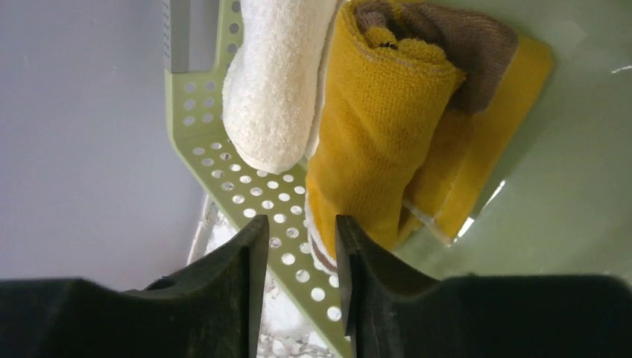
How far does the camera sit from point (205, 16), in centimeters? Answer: About 22.4 cm.
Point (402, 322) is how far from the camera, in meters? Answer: About 0.050 m.
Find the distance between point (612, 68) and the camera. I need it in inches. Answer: About 4.9 in.
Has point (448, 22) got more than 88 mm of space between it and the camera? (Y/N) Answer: Y.
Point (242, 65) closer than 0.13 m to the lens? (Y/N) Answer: N.
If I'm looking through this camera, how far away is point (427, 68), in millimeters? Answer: About 114 mm.
